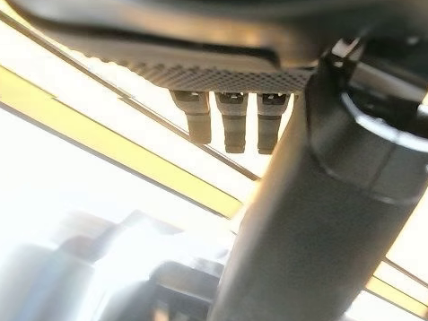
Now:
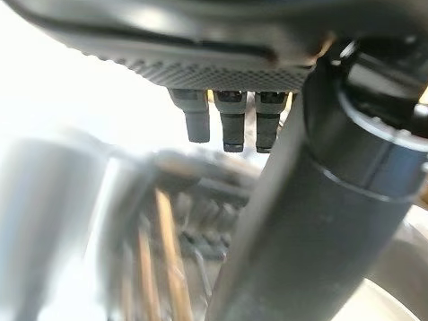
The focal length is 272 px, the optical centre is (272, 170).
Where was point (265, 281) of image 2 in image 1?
on the gripper
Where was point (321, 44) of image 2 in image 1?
on the gripper
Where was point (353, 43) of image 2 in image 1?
on the gripper
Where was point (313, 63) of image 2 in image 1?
on the gripper
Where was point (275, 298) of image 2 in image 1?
on the gripper
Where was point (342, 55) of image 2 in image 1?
on the gripper
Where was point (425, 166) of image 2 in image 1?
on the gripper
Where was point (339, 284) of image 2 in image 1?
on the gripper
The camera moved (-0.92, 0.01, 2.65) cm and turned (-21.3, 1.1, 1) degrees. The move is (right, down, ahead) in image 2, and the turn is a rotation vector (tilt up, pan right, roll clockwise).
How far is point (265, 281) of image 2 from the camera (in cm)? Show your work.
Match in image 1: it moves with the camera, so can't triangulate
Depth ≈ 6.9 cm
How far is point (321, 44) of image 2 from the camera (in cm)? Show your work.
Match in image 1: it moves with the camera, so can't triangulate
Depth ≈ 5.1 cm
